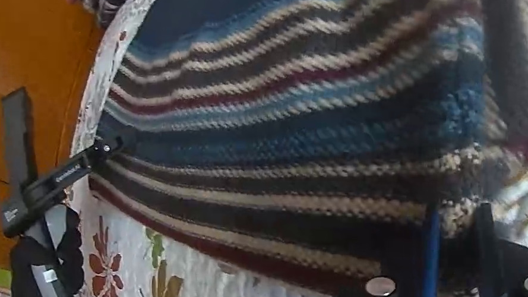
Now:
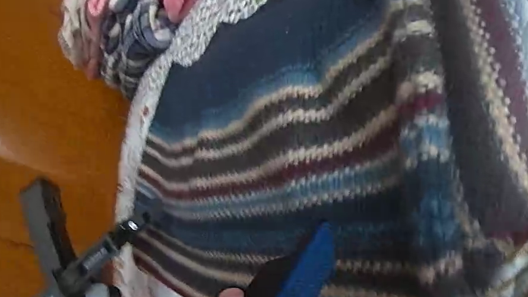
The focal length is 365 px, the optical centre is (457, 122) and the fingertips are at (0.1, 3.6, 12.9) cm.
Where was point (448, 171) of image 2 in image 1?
[483, 70]
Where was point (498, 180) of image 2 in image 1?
[526, 88]
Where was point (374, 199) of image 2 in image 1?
[389, 104]
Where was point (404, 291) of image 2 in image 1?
[398, 195]
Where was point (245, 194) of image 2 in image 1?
[237, 104]
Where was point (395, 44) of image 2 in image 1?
out of view
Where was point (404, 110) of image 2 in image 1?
[443, 11]
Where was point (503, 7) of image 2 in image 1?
out of view
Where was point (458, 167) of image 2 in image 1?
[490, 71]
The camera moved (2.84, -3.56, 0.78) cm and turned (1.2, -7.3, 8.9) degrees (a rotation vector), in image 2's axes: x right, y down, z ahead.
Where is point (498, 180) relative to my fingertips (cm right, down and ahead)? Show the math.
In image 1: (526, 88)
Lens distortion: small
Without the rotation = (526, 88) rotated by (-1.2, 7.3, -8.9) degrees = (569, 80)
Parallax in y = 80 - 180 = -100 px
Pixels from centre = 80 - 122 = -42 px
Depth = (focal length * move down - pixels from centre * move ahead) / parallax = (365 * (-3.56) - (-42) * 0.78) / (-100) = (-1299.4 - (-32.76)) / (-100) = -1266.64 / (-100) = 12.7 cm
Right of the camera = (x - centre x) * depth / focal length = (498 - 457) * 12.7 / 365 = 1.4 cm
Down from the camera = (y - centre y) * depth / focal length = (180 - 122) * 12.7 / 365 = 2.0 cm
From the fingertips = (right, down, depth) - fingertips = (1.4, 2.0, 12.7) - (0.1, 3.6, 12.9) = (1.3, -1.6, -0.2) cm
Between the fingers? maybe
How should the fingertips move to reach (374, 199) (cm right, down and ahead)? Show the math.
In image 1: (389, 104)
Lens distortion: small
Without the rotation = (389, 104) rotated by (-1.2, 7.3, -8.9) degrees = (435, 119)
Parallax in y = 119 - 199 = -80 px
Pixels from centre = 119 - 122 = -3 px
Depth = (focal length * move down - pixels from centre * move ahead) / parallax = (365 * (-3.56) - (-3) * 0.78) / (-80) = (-1299.4 - (-2.34)) / (-80) = -1297.06 / (-80) = 16.2 cm
Right of the camera = (x - centre x) * depth / focal length = (374 - 457) * 16.2 / 365 = -3.7 cm
Down from the camera = (y - centre y) * depth / focal length = (199 - 122) * 16.2 / 365 = 3.4 cm
From the fingertips = (right, down, depth) - fingertips = (-3.7, 3.4, 16.2) - (0.1, 3.6, 12.9) = (-3.8, -0.2, 3.3) cm
Between the fingers? no
